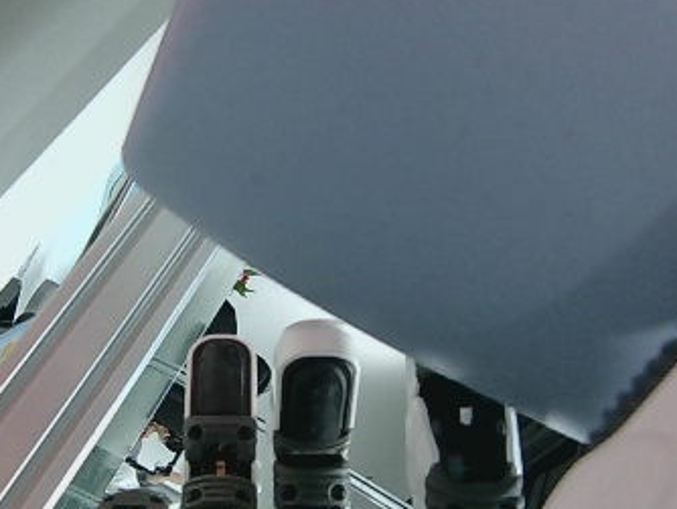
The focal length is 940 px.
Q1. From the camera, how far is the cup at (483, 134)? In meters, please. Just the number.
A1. 0.111

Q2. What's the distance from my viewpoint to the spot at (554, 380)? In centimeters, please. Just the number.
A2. 12.3

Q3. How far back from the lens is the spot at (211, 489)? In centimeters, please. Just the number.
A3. 19.5

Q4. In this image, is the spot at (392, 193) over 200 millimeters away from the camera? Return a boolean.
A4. False

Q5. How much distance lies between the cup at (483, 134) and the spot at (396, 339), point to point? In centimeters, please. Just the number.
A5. 3.3

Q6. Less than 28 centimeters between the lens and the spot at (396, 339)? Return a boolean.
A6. True

